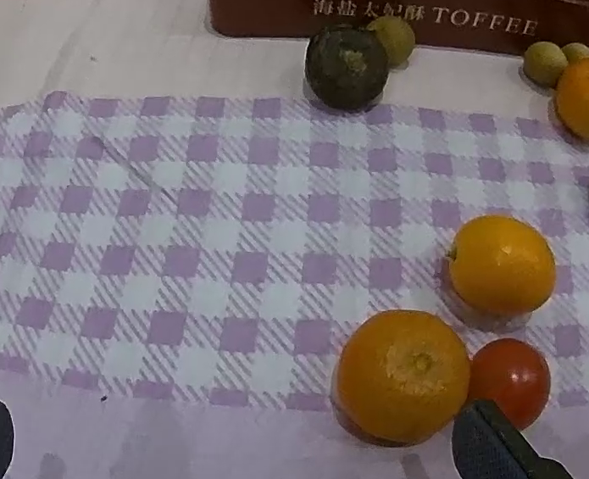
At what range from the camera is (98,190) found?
0.204m

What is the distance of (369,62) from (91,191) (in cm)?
13.2

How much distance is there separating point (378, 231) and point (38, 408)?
14.1 cm

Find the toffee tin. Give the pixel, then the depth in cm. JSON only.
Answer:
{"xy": [408, 9], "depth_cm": 23.5}

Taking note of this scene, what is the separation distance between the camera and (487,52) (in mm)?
259

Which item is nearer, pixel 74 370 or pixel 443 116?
pixel 74 370

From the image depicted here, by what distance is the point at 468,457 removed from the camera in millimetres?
105

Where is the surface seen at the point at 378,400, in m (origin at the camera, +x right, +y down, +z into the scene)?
(0.025, 0.046, 0.145)

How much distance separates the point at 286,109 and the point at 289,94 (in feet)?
0.035

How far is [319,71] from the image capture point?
218 mm

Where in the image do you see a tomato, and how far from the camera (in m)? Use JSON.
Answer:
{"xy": [511, 382], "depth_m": 0.150}

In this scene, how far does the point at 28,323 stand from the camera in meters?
0.171

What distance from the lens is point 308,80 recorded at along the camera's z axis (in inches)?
8.90

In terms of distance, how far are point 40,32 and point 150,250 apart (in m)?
0.167

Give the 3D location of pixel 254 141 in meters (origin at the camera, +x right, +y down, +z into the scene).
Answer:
(-0.017, -0.042, 0.219)

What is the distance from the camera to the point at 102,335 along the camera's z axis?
0.173 metres

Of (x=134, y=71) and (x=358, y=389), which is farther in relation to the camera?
(x=134, y=71)

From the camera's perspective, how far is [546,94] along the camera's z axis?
0.247 m

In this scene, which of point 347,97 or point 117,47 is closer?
point 347,97
